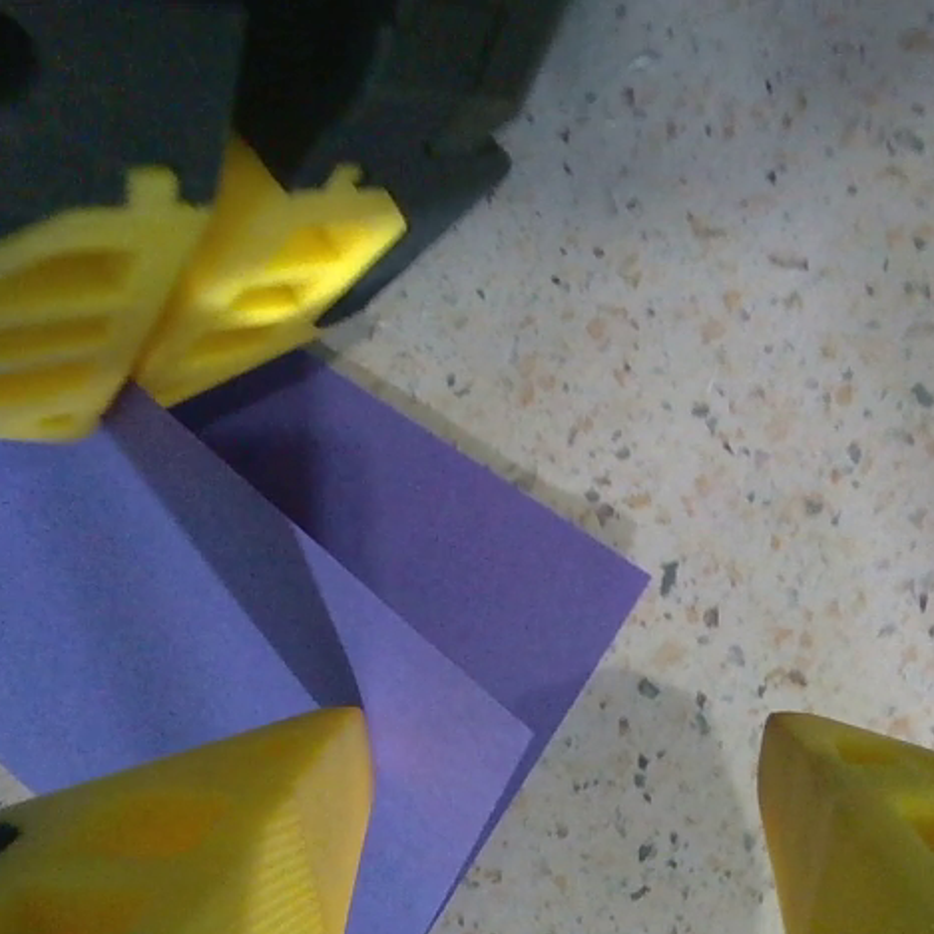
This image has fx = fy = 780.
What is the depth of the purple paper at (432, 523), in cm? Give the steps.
Actual size: about 7.7 cm
Opposite edges: (308, 355), (568, 707)
Size in the image = sqrt((568 - 308)^2 + (707 - 355)^2) = 438 px
Distance = focal length * actual size / size in the image = 780 * 7.7 / 438 = 13.7 cm
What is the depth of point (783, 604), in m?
0.12
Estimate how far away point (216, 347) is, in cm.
9.5
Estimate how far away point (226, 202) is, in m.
0.07
